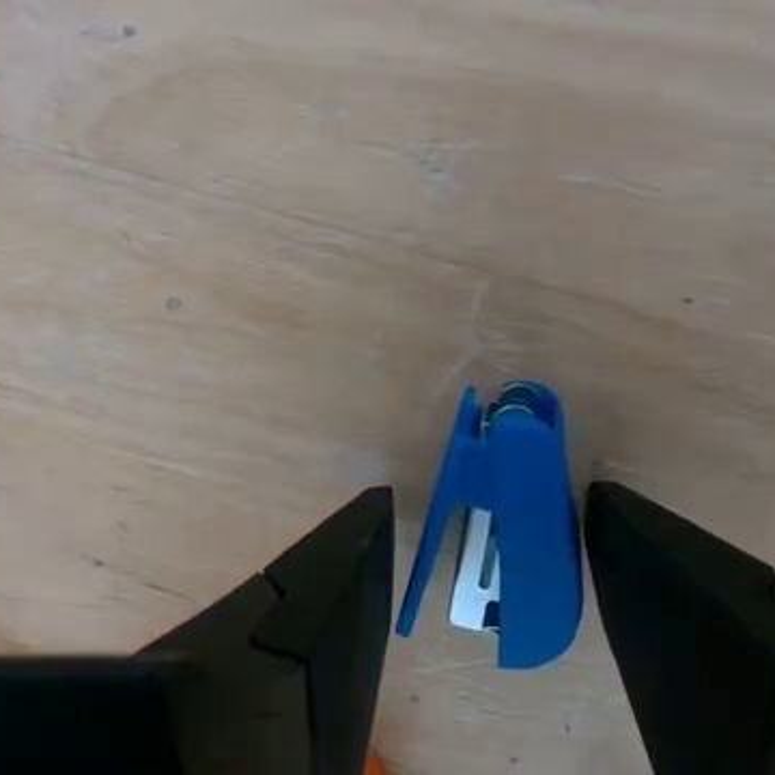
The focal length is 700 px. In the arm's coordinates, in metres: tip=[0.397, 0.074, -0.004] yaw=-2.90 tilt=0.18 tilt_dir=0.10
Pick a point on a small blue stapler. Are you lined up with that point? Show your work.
Small blue stapler: pixel (511, 537)
Spot straight below the gripper: (489, 507)
Gap right in the picture ≈ 0.004 m
Gap up in the picture ≈ 0.003 m
Picture right, in the arm's axes = (cos(yaw), sin(yaw)) = (cos(-2.90), sin(-2.90)) = (-0.971, -0.239)
Picture up, in the arm's axes = (-sin(yaw), cos(yaw)) = (0.239, -0.971)
Move = gap right * picture right + gap up * picture up = 0.004 * (-0.971, -0.239) + 0.003 * (0.239, -0.971) = (-0.003, -0.004) m
Target = tip + move = (0.397, 0.074) + (-0.003, -0.004) = (0.394, 0.070) m
Length of the move = sqrt((-0.003)^2 + (-0.004)^2) = 0.005 m
Lined up (within 0.02 m)? 0.005 < 0.02, so yes
